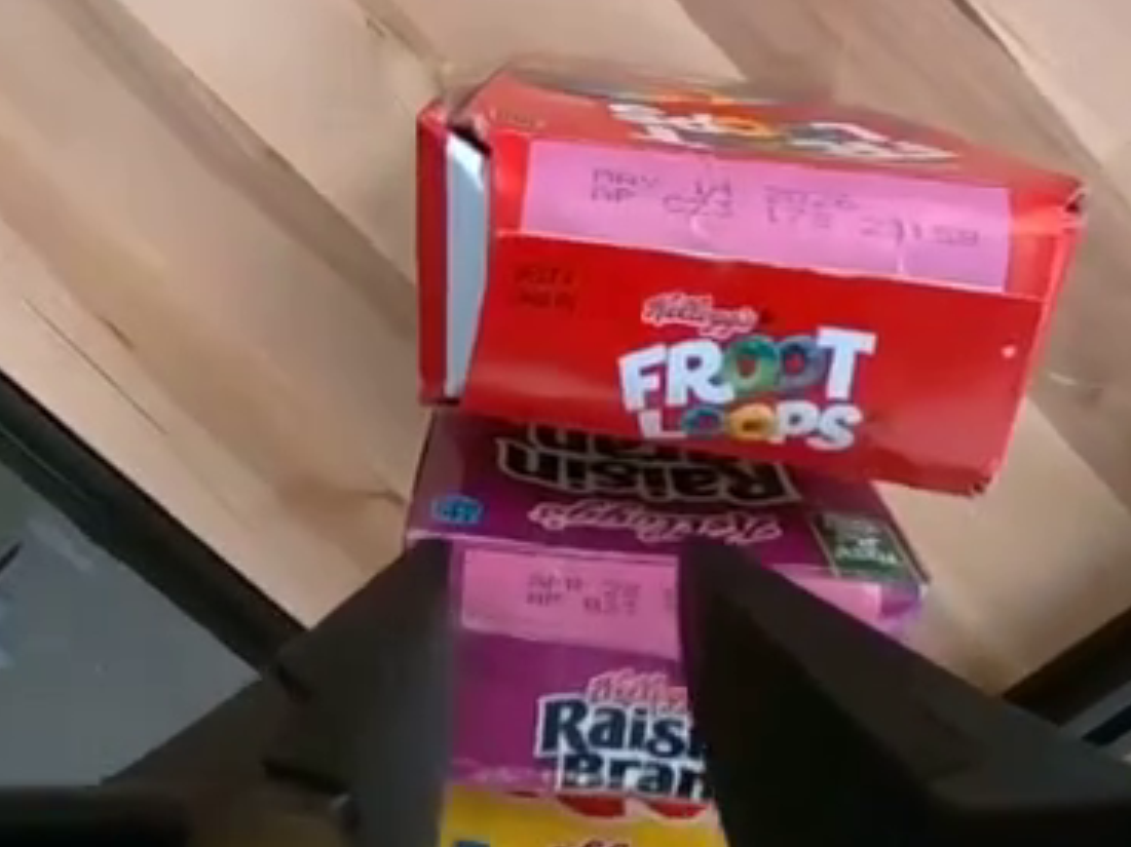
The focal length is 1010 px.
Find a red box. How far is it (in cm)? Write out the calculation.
Location: (744, 275)
Opposite edges: (419, 220), (1045, 323)
Size in pixels = √((1045 − 419)² + (323 − 220)²) = 634 px
Physical size ≈ 7.3 cm
Depth = focal length × physical size ÷ size in pixels = 1010 × 7.3 ÷ 634 = 11.6 cm
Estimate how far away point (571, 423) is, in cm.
12.6
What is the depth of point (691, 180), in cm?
11.6
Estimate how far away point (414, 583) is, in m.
0.092
